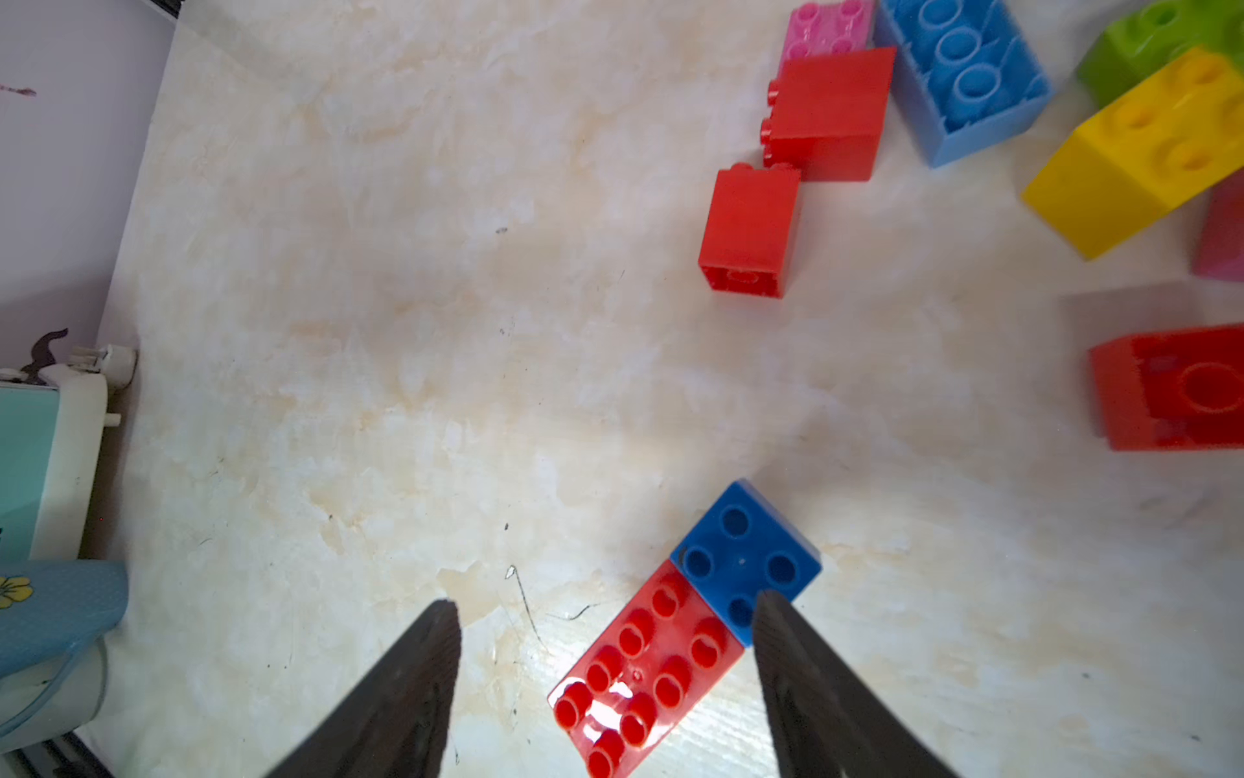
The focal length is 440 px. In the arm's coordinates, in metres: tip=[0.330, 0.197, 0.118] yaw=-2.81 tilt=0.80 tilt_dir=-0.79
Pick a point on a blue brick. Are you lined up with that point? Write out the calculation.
Blue brick: pixel (740, 555)
Going straight down, the gripper lands at: (671, 580)
Offset right in the image ~ 0.022 m
Offset up in the image ~ 0.009 m
Image right, in the arm's axes = (cos(yaw), sin(yaw)) = (cos(-2.81), sin(-2.81)) = (-0.946, -0.326)
Image up, in the arm's axes = (-sin(yaw), cos(yaw)) = (0.326, -0.946)
Move = offset right * image right + offset up * image up = 0.022 * (-0.946, -0.326) + 0.009 * (0.326, -0.946) = (-0.018, -0.016) m
New position = tip + move = (0.330, 0.197) + (-0.018, -0.016) = (0.312, 0.181) m
Distance to move = sqrt((-0.018)**2 + (-0.016)**2) = 0.024 m
Lined up (within 0.02 m)? 0.024 >= 0.02, so no
